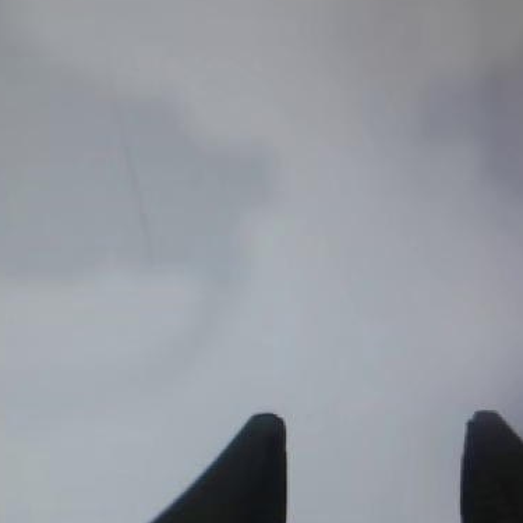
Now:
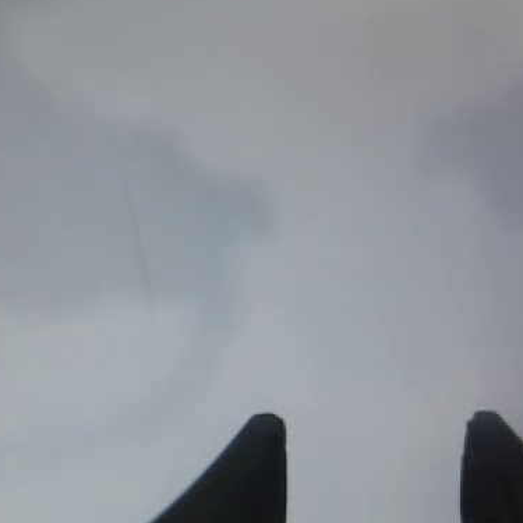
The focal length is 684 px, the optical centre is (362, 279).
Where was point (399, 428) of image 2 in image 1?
[399, 375]
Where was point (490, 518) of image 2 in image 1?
on the gripper
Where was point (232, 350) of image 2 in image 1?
[227, 294]
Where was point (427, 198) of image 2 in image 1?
[431, 137]
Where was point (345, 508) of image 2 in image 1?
[343, 453]
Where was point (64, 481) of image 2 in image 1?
[58, 424]
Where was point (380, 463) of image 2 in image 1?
[378, 409]
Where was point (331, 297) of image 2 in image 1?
[330, 240]
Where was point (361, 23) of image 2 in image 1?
out of view
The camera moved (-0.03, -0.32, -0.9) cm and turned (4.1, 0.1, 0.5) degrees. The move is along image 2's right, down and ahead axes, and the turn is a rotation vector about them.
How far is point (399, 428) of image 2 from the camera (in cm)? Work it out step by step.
In image 1: (399, 375)
Lens distortion: small
Without the rotation = (399, 375) rotated by (-4.1, -0.1, -0.5) degrees = (399, 425)
Shift in y = 425 - 428 = -3 px, too small to triangulate
Estimated depth ≈ 28.2 cm
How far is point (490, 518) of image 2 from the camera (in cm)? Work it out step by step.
In image 1: it moves with the camera, so can't triangulate
Estimated depth ≈ 9.9 cm
